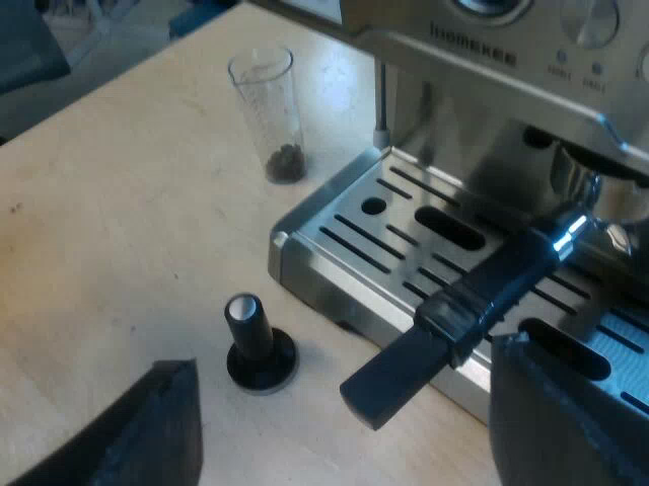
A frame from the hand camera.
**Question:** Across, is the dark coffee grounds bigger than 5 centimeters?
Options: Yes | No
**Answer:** No

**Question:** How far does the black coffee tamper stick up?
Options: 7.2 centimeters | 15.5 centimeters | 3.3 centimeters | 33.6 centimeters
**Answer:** 7.2 centimeters

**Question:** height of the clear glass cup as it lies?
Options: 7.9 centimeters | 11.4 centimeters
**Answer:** 11.4 centimeters

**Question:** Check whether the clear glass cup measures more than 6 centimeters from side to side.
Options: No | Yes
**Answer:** No

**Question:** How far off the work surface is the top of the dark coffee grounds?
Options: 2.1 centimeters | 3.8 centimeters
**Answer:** 3.8 centimeters

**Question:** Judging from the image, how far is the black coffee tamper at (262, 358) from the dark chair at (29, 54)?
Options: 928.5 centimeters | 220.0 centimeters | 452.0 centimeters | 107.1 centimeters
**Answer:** 107.1 centimeters

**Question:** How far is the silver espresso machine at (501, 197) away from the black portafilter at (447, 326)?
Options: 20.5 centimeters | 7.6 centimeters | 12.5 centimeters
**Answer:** 20.5 centimeters

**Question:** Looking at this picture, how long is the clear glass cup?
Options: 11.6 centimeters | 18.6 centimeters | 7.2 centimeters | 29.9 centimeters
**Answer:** 11.6 centimeters

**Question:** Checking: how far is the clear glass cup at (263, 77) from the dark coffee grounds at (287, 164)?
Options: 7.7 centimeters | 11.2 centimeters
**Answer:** 7.7 centimeters

